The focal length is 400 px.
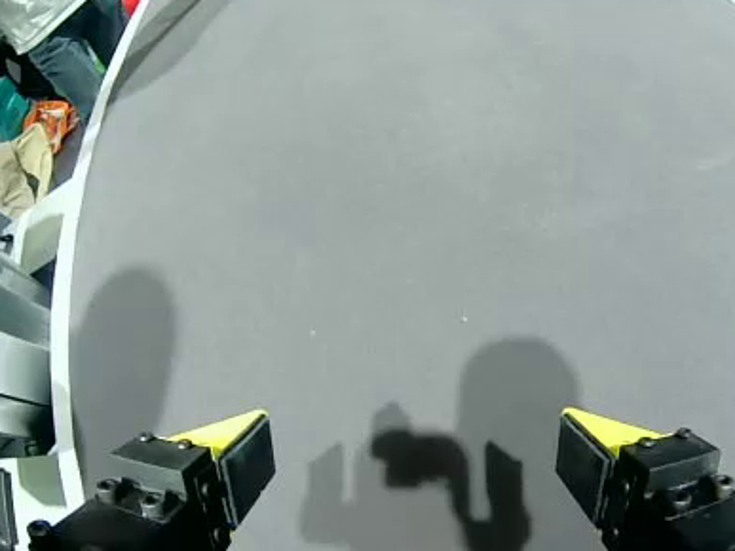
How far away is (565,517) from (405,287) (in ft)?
0.59

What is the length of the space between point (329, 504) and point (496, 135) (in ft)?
0.96

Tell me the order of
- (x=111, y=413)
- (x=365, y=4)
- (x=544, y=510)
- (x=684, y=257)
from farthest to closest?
(x=365, y=4), (x=111, y=413), (x=684, y=257), (x=544, y=510)

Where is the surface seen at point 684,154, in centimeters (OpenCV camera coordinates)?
(26.9, -10.6, 25.5)

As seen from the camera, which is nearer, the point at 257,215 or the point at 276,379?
the point at 276,379

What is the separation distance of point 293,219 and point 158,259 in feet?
0.42

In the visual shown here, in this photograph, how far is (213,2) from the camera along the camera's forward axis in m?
0.50

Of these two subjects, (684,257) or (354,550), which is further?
(684,257)

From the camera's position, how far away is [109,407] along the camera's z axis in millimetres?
274

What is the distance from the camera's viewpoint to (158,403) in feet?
0.87

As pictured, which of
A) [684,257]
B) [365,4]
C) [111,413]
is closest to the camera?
[684,257]

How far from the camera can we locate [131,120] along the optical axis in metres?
0.41

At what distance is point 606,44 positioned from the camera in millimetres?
318

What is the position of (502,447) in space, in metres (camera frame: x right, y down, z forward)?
(0.077, 0.102, 0.212)

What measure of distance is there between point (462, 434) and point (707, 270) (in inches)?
8.53

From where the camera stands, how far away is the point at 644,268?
231mm

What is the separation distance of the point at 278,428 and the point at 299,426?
15mm

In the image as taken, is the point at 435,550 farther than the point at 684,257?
No

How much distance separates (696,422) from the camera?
0.18m

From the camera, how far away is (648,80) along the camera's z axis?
29.1 cm

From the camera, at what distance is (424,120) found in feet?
1.02

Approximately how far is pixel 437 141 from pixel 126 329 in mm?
301

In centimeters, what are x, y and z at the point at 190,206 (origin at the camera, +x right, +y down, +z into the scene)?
(-15.7, -6.0, 32.9)
